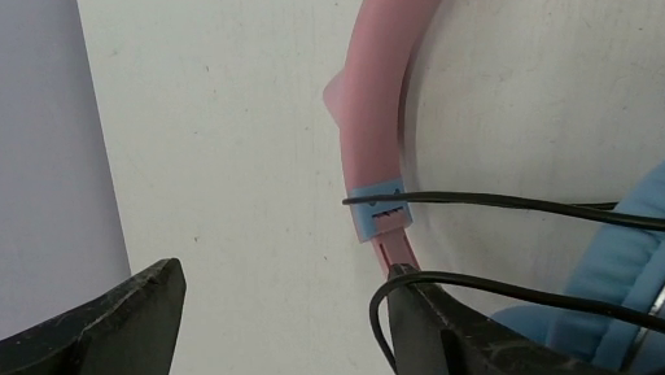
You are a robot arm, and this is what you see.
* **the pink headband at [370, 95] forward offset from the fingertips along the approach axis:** 85 mm.
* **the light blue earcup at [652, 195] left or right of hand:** Right.
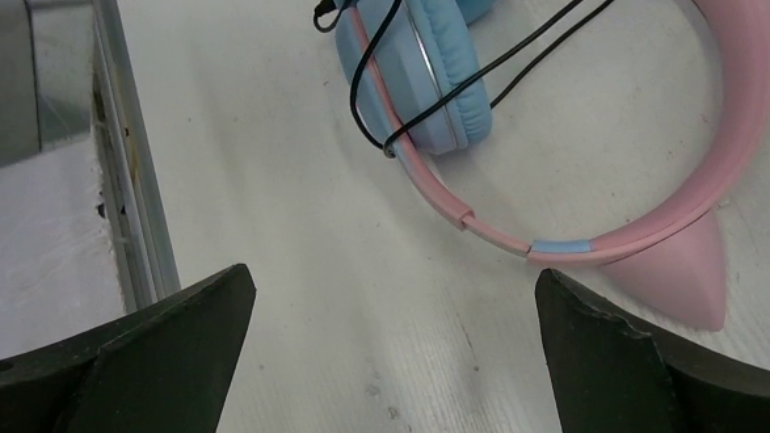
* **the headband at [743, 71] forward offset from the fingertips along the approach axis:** 99 mm.
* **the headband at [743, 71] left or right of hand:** Right.
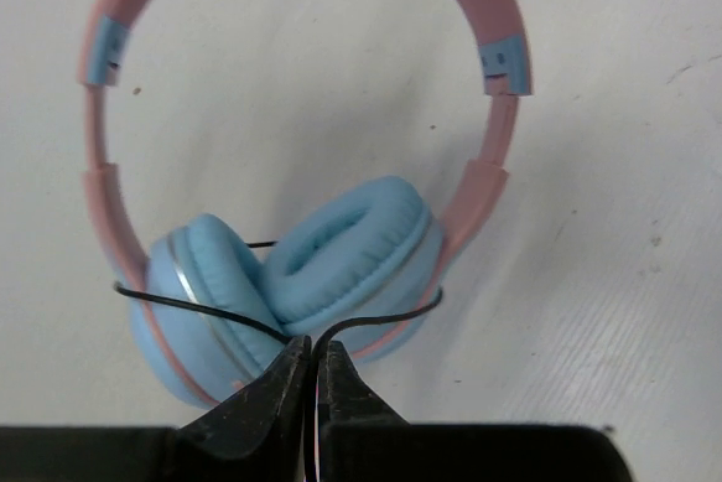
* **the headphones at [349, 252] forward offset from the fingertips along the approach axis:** 70 mm.
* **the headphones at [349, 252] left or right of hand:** Right.
